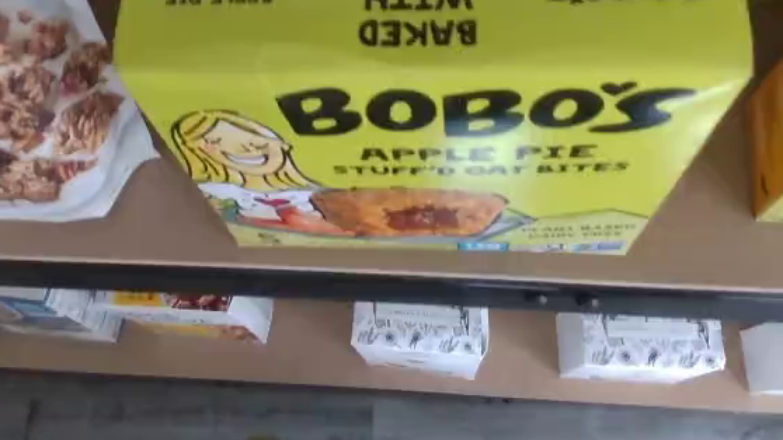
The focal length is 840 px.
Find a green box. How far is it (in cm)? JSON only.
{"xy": [432, 81], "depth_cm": 20.8}
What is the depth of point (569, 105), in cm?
21.5
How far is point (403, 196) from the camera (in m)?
0.277
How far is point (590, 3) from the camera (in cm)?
20.5
